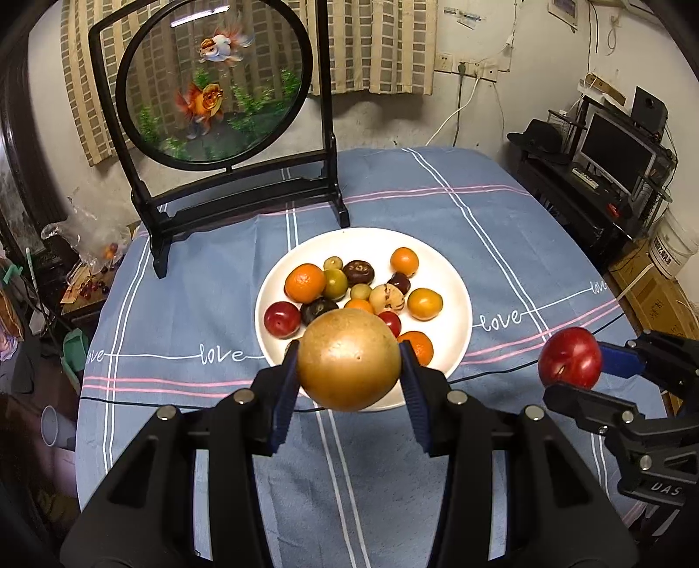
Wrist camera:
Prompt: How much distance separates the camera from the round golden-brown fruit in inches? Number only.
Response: 3.9

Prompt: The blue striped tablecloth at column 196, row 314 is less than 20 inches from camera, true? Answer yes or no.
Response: yes

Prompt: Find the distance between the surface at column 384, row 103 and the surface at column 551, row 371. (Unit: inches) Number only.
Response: 43.8

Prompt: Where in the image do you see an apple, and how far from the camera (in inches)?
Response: column 570, row 358, 3.7 inches

